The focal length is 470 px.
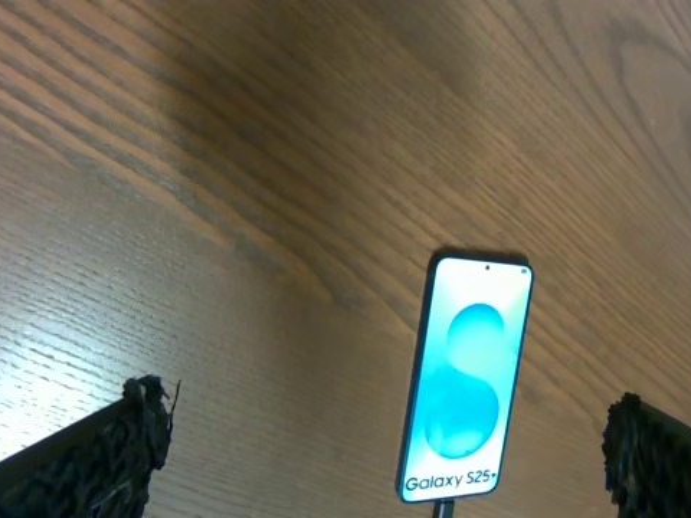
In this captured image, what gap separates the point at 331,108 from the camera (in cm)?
24.7

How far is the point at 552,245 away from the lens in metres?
0.310

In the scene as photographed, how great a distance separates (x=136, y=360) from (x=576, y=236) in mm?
284

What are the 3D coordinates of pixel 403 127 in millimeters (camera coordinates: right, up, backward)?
(33, 74, -262)

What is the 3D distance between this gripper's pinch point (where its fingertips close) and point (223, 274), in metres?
0.162

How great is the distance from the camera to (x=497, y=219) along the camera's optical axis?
292 mm

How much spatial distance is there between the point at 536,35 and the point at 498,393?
0.231m

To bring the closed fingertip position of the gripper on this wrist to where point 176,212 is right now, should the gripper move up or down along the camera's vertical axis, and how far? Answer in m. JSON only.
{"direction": "up", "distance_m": 0.056}

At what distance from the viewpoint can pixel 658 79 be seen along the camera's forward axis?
1.073ft

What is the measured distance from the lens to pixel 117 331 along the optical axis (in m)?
0.227

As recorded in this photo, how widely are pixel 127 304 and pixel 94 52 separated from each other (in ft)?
0.366

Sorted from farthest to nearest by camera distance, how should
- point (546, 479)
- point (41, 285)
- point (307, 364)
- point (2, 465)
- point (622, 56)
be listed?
point (546, 479)
point (622, 56)
point (307, 364)
point (41, 285)
point (2, 465)

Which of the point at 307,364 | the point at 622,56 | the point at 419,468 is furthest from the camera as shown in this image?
the point at 622,56

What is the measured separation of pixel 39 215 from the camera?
21.1 cm

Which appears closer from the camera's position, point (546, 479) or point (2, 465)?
point (2, 465)

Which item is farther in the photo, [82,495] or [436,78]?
[436,78]

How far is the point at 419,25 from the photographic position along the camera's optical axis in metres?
0.258

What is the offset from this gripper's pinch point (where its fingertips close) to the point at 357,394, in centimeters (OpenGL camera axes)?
(0.0, -4.5, -17.8)

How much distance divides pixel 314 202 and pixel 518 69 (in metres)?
0.156

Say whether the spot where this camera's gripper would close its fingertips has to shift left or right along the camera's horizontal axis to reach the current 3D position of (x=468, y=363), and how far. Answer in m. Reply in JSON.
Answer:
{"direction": "right", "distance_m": 0.070}

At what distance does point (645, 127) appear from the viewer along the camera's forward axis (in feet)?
1.077

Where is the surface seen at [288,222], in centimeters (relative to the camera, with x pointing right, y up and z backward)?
(-2.9, 1.9, -24.7)

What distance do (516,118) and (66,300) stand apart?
26.4 centimetres

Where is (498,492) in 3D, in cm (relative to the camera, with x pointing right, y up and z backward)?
(10.9, -16.6, -32.1)

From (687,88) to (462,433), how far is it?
31.4 cm

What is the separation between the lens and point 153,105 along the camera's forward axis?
0.220 meters

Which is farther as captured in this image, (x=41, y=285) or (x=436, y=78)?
(x=436, y=78)
